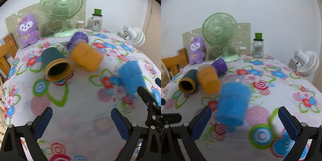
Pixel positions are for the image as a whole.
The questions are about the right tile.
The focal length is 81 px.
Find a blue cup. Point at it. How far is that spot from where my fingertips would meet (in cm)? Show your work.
Where the fingertips would meet: at (245, 105), depth ~ 12.9 cm
Blue cup: at (233, 103), depth ~ 13.2 cm
Forward = object depth - fingertip depth = 13.2 - 12.9 = 0.3 cm
Right of the fingertips ~ -1.9 cm
Down from the fingertips ~ -0.4 cm
Distance = sqrt(forward**2 + right**2 + down**2) = sqrt(0.3**2 + (-1.9)**2 + (-0.4)**2) = 2.0 cm
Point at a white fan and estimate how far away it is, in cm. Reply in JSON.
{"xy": [306, 62], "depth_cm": 57.2}
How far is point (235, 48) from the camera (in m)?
0.626
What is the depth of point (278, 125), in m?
0.142
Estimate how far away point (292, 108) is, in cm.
17.8
